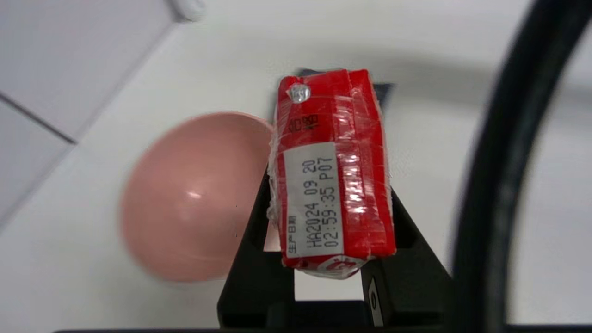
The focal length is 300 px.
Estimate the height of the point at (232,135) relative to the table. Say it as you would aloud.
forty-nine millimetres
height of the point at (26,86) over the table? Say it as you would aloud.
eighty-seven millimetres
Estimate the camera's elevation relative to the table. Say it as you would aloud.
two hundred sixty-nine millimetres
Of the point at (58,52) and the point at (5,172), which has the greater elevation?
the point at (58,52)
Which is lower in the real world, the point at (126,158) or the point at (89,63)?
the point at (126,158)
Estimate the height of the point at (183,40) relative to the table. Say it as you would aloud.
zero millimetres
